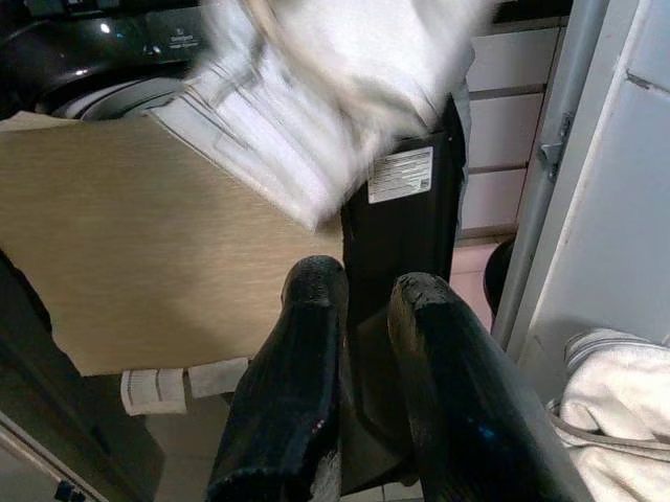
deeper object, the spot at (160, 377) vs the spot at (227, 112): the spot at (160, 377)
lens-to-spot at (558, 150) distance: 34 cm
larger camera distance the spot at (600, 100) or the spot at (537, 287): the spot at (537, 287)
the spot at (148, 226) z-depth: 40 cm
